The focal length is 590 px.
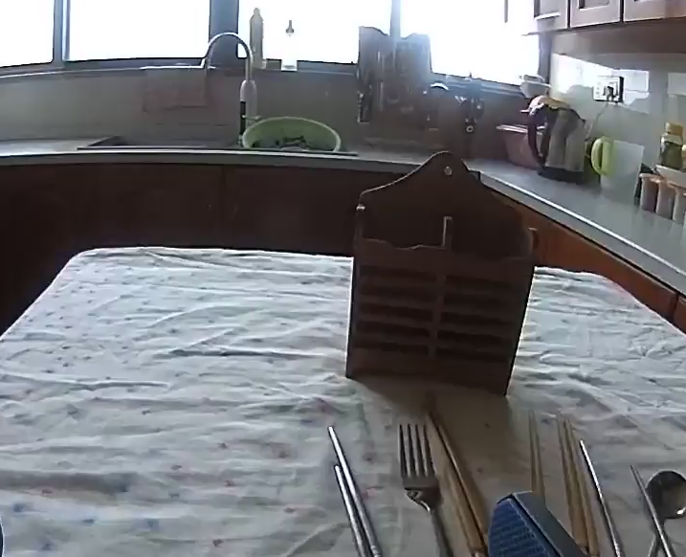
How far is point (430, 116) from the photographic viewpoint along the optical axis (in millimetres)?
1949

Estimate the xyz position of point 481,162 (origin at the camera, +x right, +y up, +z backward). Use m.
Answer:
(0.453, 0.374, -1.850)

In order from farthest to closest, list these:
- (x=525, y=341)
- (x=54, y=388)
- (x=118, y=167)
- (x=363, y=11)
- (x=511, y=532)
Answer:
1. (x=363, y=11)
2. (x=118, y=167)
3. (x=525, y=341)
4. (x=54, y=388)
5. (x=511, y=532)

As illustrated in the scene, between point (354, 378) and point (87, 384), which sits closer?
point (87, 384)

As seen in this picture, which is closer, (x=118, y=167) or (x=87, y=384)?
(x=87, y=384)

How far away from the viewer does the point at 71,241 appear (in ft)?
5.095

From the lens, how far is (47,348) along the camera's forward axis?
1.531 ft

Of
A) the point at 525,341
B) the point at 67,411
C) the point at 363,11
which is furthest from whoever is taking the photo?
the point at 363,11

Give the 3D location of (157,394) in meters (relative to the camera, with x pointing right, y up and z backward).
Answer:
(-0.137, -0.086, -0.418)

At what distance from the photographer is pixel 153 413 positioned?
1.283 ft

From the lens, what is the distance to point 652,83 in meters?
1.577

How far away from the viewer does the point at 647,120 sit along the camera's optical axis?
5.334ft

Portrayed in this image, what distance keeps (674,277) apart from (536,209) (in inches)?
20.31

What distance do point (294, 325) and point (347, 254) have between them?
1101 mm

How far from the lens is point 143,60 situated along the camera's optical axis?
6.851 feet

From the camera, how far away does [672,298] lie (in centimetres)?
79.3

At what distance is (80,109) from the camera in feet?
6.434

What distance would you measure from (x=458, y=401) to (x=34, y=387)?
0.333 metres

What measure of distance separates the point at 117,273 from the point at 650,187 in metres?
1.252

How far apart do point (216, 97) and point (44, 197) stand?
750mm

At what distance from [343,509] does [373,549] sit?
1.42 inches

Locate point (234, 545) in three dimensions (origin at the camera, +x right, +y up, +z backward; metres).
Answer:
(-0.053, -0.138, -0.279)

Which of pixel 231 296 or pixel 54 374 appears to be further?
pixel 231 296
